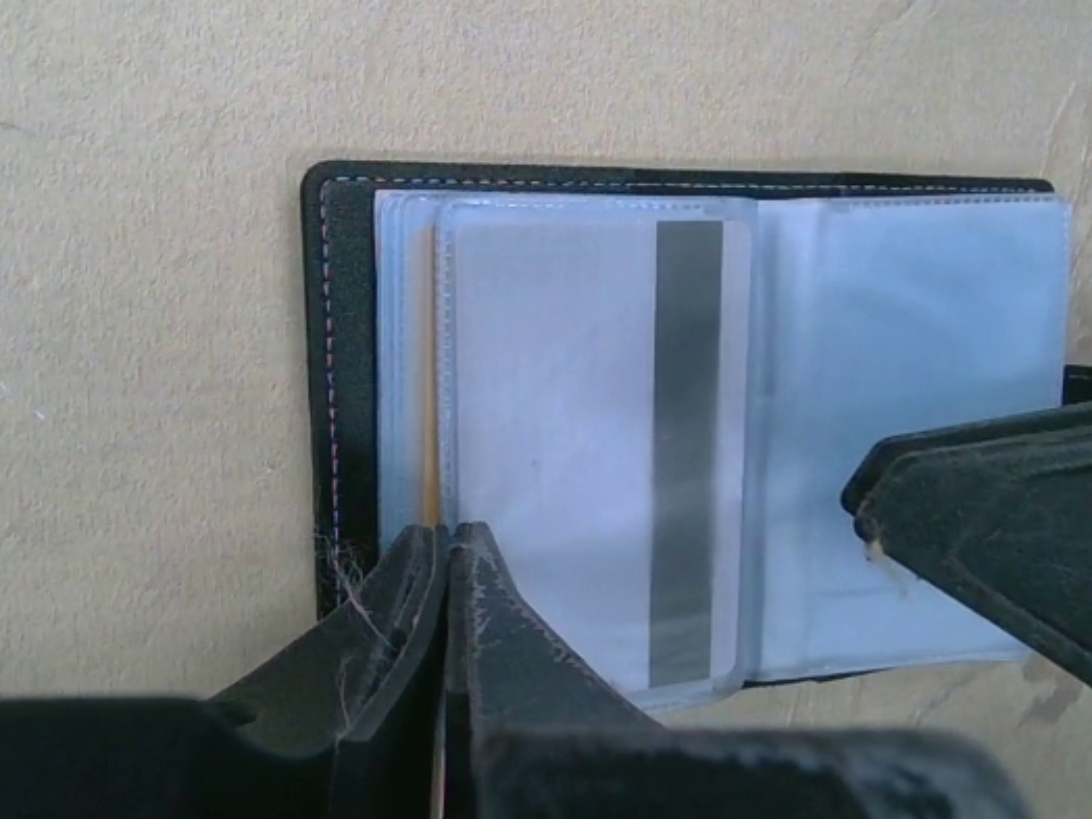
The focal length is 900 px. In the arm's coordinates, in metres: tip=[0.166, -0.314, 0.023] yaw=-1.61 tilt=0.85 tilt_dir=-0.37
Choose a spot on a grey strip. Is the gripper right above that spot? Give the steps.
Grey strip: pixel (688, 240)
Where the gripper would land: (427, 531)
Error right in the image: about 0.041 m
Error up in the image: about 0.052 m
Image right, in the arm's axes = (cos(yaw), sin(yaw)) = (cos(-1.61), sin(-1.61)) = (-0.039, -0.999)
Image up, in the arm's axes = (-sin(yaw), cos(yaw)) = (0.999, -0.039)
Move = error right * image right + error up * image up = 0.041 * (-0.039, -0.999) + 0.052 * (0.999, -0.039) = (0.050, -0.043) m
New position = tip + move = (0.166, -0.314) + (0.050, -0.043) = (0.216, -0.357) m
Length of the move = sqrt(0.050^2 + (-0.043)^2) = 0.066 m
Lined up (within 0.02 m)? 0.066 >= 0.02, so no
